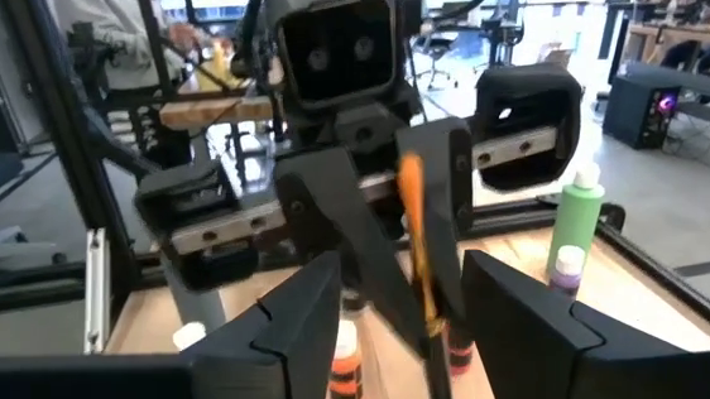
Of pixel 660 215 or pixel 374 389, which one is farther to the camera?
pixel 660 215

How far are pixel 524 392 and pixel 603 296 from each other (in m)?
0.554

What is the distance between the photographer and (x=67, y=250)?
2226 millimetres

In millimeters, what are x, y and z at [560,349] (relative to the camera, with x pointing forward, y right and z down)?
(61, 31, 23)

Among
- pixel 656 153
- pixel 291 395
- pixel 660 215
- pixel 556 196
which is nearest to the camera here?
pixel 291 395

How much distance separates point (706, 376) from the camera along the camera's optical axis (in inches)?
1.48

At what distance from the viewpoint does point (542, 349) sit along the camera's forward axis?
0.067 meters

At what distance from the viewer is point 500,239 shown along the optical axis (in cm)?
66.0

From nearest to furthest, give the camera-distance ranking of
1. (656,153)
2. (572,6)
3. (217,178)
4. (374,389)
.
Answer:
(217,178), (374,389), (656,153), (572,6)

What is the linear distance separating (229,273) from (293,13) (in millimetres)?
113

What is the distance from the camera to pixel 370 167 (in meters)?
0.176

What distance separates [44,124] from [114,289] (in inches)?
9.04

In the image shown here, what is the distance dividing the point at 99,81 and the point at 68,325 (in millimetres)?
1300

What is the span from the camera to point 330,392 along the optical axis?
414 mm

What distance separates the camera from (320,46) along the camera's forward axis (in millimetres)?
154

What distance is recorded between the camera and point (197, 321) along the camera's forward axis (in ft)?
1.473

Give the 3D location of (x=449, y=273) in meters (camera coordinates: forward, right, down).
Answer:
(0.123, 0.029, 0.022)

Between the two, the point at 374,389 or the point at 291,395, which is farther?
the point at 374,389

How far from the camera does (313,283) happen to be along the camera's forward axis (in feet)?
0.279

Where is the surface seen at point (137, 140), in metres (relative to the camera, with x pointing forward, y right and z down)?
(1.593, -0.827, -0.224)

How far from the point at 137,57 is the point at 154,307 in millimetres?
1367

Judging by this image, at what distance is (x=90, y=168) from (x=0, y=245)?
2155 millimetres

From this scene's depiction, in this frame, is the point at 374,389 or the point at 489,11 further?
the point at 489,11
